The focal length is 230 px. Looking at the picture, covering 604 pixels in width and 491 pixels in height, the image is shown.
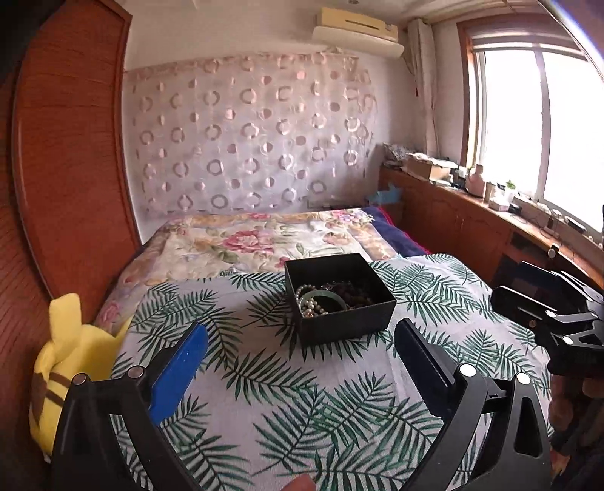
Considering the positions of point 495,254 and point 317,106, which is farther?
point 317,106

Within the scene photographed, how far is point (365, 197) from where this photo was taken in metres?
2.19

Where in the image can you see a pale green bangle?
(325,294)

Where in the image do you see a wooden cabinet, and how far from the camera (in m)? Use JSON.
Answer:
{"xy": [472, 223], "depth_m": 1.172}

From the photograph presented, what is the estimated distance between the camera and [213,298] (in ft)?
1.19

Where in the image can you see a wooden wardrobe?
(68, 151)

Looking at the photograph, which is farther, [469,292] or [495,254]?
[495,254]

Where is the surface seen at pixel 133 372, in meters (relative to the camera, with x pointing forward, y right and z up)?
(0.056, -0.057, -0.039)

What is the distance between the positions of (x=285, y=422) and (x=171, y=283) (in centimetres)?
32.5

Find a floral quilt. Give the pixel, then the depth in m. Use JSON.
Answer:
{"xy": [257, 242], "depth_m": 1.151}

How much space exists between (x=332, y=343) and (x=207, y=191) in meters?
1.98

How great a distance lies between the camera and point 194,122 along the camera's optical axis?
1583 mm

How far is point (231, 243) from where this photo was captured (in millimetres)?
1134

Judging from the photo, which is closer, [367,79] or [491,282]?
[491,282]

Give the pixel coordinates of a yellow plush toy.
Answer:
(72, 363)

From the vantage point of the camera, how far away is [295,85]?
160.5 cm

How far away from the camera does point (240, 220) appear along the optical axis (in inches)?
54.24

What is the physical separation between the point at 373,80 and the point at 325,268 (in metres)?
2.24

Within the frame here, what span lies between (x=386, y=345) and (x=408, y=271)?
0.20 m

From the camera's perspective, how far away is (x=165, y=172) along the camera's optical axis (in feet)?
5.65

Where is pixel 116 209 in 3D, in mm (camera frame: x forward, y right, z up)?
(862, -914, 236)

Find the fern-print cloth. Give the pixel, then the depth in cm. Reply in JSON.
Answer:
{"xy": [264, 397], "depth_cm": 22.0}

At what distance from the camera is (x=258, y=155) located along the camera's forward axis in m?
1.86
